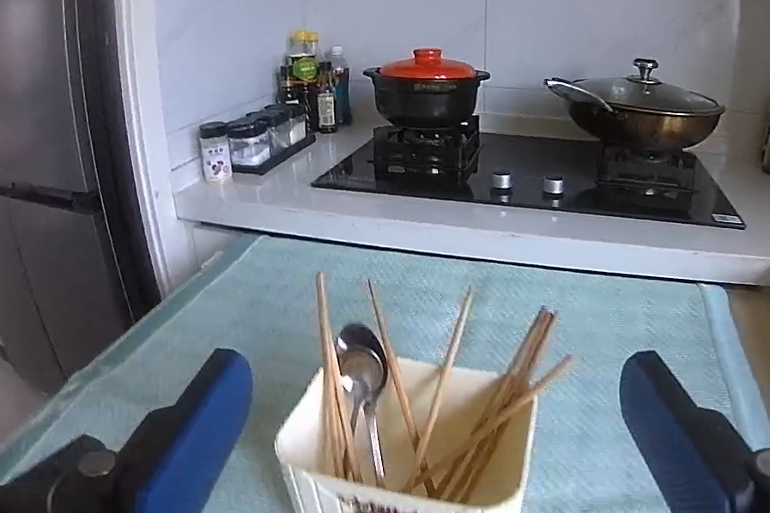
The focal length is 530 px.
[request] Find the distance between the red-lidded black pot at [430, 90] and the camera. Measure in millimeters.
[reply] Estimated at 978 mm.
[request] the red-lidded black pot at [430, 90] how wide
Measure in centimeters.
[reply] Just about 22.2 cm.
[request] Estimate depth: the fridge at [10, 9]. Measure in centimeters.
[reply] About 81.1 cm.
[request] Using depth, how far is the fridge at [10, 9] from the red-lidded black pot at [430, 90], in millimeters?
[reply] 954 mm or so.
